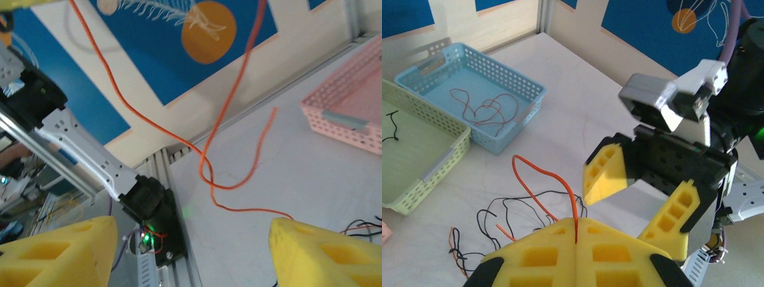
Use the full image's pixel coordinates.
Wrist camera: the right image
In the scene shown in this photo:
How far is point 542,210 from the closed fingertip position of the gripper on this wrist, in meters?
0.442

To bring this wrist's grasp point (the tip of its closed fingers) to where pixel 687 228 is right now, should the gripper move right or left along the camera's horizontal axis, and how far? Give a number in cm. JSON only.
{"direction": "right", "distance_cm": 7.8}

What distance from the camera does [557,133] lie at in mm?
643

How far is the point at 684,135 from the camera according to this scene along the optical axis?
21.1 centimetres

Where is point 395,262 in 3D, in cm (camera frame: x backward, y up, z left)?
(-40.9, -21.0, 31.3)

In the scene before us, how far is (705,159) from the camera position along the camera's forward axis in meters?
0.188

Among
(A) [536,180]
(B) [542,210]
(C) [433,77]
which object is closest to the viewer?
(B) [542,210]

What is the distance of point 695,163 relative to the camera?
19.1cm

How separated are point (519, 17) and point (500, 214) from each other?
2.194 feet

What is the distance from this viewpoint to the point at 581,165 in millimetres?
601

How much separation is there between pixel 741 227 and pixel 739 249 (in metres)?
0.061

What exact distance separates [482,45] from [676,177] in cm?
75.9

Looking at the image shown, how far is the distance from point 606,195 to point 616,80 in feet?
2.230

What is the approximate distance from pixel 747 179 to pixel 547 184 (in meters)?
0.590

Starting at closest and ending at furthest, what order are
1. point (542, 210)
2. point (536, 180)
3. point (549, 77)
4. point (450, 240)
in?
point (450, 240) < point (542, 210) < point (536, 180) < point (549, 77)

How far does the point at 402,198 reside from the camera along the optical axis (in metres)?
0.394

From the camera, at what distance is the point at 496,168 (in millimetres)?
548

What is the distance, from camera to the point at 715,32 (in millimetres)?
576

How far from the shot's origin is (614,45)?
2.552ft

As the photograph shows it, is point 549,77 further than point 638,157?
Yes

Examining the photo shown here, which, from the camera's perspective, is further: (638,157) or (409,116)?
(409,116)

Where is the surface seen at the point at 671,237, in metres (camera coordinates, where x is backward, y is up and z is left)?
(-0.164, -0.066, -0.069)

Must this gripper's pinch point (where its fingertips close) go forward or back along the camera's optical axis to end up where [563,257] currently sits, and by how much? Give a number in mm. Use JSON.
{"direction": "back", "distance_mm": 28}

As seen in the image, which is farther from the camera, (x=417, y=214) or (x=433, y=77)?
(x=433, y=77)

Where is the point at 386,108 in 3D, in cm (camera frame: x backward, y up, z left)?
(-56.6, 8.3, 45.6)

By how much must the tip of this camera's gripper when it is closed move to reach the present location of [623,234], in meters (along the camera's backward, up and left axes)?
(0.017, 0.005, -0.015)

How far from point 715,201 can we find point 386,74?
2.440ft
